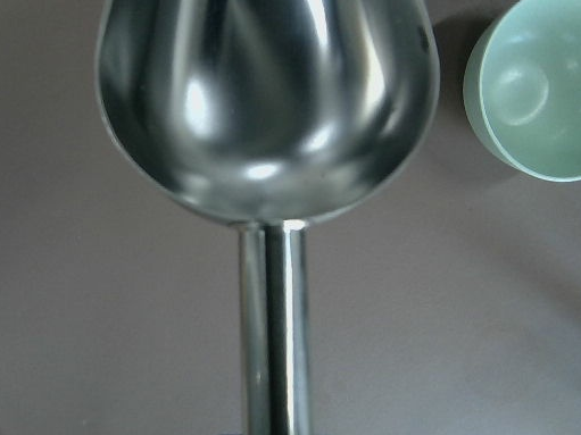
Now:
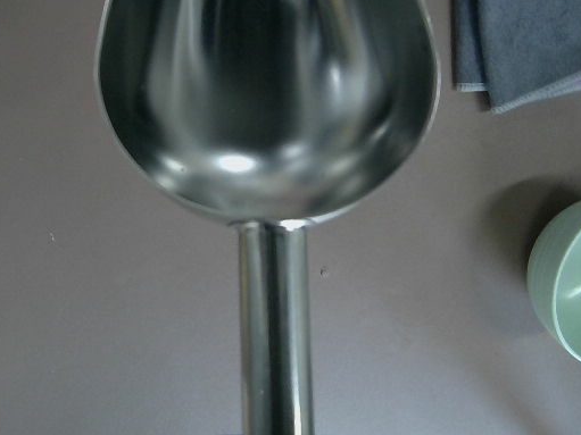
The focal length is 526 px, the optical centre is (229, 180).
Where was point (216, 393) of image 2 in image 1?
[184, 306]
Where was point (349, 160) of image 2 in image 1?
moved
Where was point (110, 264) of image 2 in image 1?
[44, 198]
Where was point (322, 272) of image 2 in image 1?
hidden
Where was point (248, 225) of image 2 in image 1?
moved
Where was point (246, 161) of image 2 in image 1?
moved
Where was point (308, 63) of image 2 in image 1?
moved
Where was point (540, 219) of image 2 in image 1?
[469, 58]
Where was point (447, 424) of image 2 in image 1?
[441, 294]
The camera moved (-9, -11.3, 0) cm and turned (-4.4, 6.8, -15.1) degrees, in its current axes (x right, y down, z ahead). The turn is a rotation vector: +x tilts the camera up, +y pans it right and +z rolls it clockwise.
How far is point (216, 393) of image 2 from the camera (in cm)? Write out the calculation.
In image 1: (184, 306)
Lens distortion: small
With the camera's turn undone = (184, 306) rotated by (4.4, -6.8, 15.1) degrees = (96, 242)
Disparity in y = 242 - 393 = -151 px
Pixels from centre = 242 - 180 = 62 px
Depth = (focal length × move down - pixels from centre × move ahead) / disparity = (526 × (-11.3) - 62 × 0) / (-151) = (-5943.8 - 0) / (-151) = -5943.8 / (-151) = 39.4 cm
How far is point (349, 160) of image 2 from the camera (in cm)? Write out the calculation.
In image 1: it moved, so can't triangulate
Estimated depth ≈ 11.9 cm
